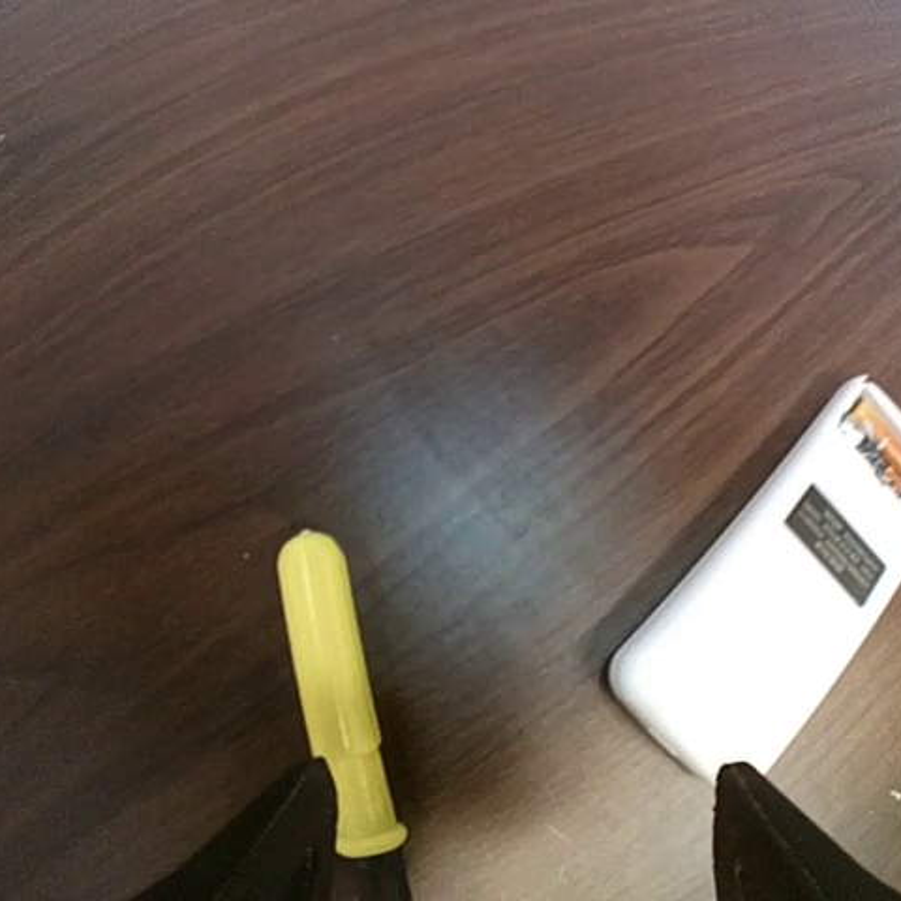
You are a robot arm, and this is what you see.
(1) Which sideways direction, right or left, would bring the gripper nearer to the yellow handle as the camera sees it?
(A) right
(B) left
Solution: B
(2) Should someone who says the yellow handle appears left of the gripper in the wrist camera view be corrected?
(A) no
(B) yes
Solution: A
